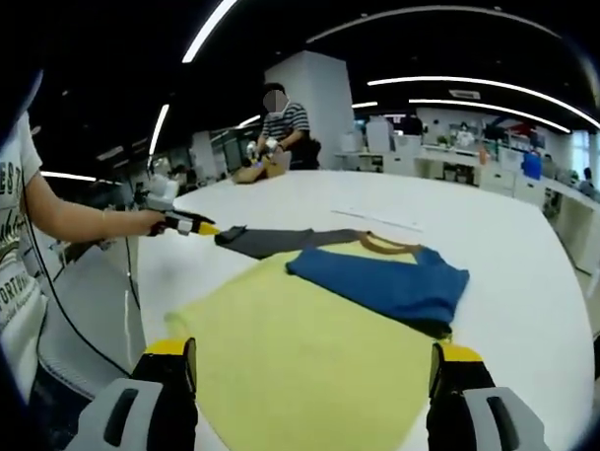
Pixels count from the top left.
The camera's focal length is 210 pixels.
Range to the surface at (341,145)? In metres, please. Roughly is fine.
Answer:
2.74 metres
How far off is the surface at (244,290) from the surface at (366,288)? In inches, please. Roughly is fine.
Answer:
8 inches
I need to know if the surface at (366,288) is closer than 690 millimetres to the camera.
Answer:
yes
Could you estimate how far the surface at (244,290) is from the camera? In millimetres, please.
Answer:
334 millimetres
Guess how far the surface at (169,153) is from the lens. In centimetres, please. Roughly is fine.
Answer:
424 centimetres
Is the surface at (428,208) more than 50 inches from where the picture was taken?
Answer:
no
